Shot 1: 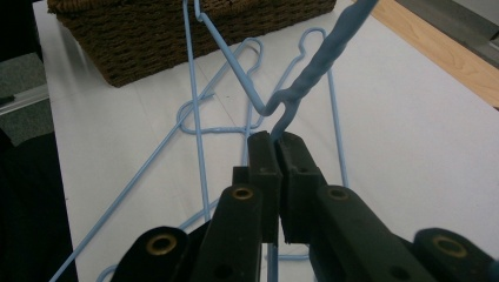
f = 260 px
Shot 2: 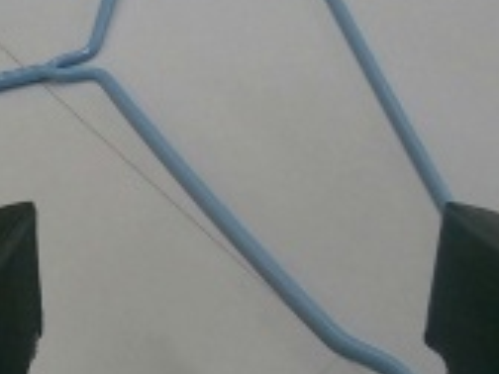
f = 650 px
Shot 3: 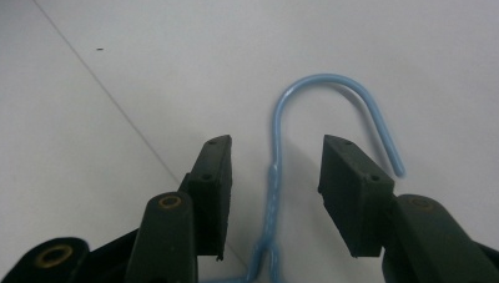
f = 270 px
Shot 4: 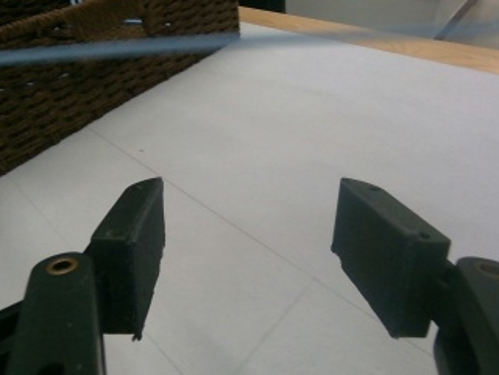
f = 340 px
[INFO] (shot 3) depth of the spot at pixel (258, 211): 12.8 cm
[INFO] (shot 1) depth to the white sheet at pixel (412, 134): 30.3 cm
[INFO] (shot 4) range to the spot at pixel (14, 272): 22.9 cm
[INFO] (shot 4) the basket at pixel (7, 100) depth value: 28.3 cm
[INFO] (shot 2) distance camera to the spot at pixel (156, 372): 17.1 cm
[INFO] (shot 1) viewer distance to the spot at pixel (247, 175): 8.6 cm
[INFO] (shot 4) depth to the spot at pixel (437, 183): 26.1 cm
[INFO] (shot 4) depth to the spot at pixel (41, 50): 28.5 cm
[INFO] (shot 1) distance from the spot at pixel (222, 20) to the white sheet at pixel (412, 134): 28.2 cm
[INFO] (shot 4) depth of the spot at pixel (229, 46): 45.6 cm
